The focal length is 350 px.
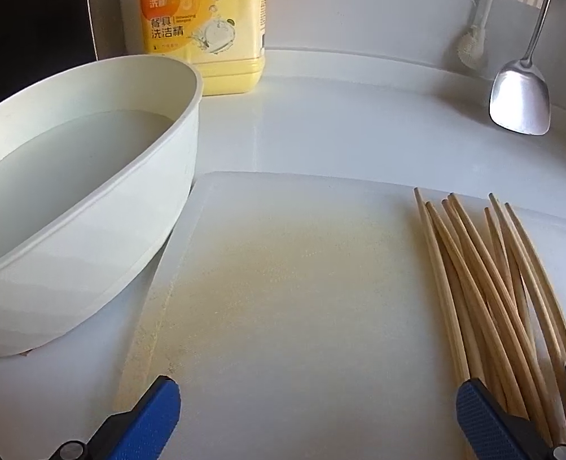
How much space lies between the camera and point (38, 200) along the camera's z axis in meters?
0.217

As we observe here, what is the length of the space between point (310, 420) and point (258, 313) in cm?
5.8

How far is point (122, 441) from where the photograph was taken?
66mm

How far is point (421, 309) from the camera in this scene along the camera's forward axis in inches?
6.47

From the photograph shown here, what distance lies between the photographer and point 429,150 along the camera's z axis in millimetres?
300

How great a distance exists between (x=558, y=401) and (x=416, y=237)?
0.128 meters

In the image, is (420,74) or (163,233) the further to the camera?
(420,74)

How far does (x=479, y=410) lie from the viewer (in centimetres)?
7.9

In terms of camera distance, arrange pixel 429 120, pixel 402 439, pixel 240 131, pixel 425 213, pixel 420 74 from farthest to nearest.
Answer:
pixel 420 74 → pixel 429 120 → pixel 240 131 → pixel 425 213 → pixel 402 439

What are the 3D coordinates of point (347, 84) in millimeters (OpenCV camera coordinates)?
(78, -191, 415)

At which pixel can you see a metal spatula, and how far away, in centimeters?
(522, 97), 33.1 centimeters

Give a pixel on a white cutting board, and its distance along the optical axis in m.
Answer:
(307, 356), 0.148 m

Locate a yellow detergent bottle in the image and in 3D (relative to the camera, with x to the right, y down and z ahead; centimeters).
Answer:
[206,7], at (-8.4, -23.4, 30.0)

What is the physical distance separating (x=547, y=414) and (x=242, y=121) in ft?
1.089

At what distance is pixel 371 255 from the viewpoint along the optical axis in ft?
0.626

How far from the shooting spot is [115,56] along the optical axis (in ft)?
1.266

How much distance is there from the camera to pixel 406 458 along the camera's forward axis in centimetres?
11.2

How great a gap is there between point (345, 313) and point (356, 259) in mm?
36

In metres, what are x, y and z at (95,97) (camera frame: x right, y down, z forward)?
(-0.194, -0.143, 0.302)

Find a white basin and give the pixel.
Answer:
[36, 198]

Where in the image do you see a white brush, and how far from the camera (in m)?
[477, 40], 0.354 m

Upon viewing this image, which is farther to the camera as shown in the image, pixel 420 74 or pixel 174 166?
pixel 420 74
